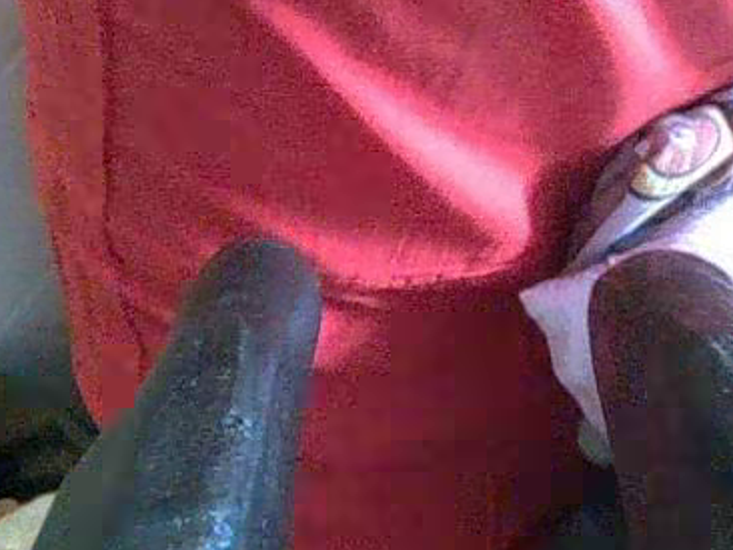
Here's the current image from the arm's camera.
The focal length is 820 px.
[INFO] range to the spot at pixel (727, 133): 392 millimeters
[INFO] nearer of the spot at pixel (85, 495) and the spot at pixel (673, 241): the spot at pixel (85, 495)
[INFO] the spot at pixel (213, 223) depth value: 339 millimeters
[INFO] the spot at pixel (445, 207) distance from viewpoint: 360 millimeters
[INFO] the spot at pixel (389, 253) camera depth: 384 millimeters
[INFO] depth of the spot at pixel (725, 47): 320 millimeters
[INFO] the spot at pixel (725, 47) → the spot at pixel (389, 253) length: 170 millimeters
